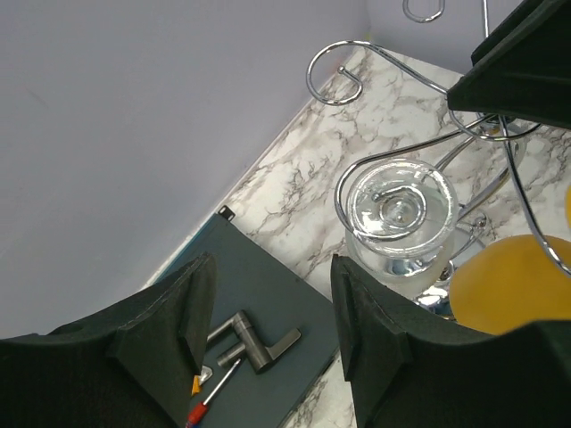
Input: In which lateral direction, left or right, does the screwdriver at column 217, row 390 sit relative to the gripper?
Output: left
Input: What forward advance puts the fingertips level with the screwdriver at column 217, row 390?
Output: 40 mm
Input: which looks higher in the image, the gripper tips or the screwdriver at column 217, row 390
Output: the gripper tips
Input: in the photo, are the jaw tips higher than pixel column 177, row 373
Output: yes
